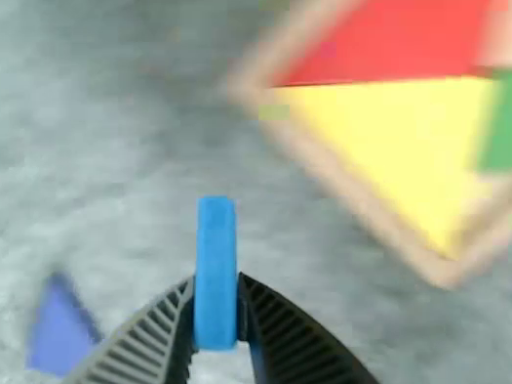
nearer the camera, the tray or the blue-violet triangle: The tray
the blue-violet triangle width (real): 3 centimetres
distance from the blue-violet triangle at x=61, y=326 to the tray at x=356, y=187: 15 centimetres
